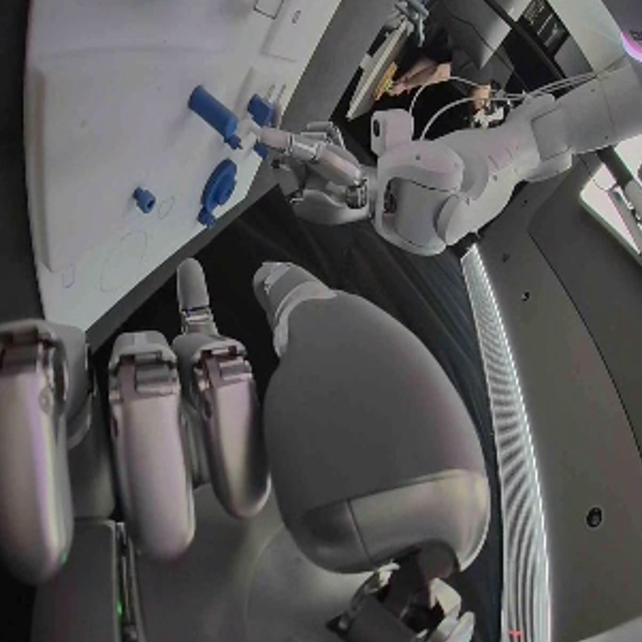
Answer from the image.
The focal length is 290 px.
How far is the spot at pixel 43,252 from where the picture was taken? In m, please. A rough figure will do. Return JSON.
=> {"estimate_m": 0.12}
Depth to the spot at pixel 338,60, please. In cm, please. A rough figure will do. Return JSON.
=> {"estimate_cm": 49}
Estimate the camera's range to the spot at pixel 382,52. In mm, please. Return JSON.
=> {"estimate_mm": 1358}
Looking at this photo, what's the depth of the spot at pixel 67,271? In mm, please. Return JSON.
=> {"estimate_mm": 156}
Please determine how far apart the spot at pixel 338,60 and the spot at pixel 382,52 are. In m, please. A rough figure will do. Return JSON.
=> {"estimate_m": 1.23}
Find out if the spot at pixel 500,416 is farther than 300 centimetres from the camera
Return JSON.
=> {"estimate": false}
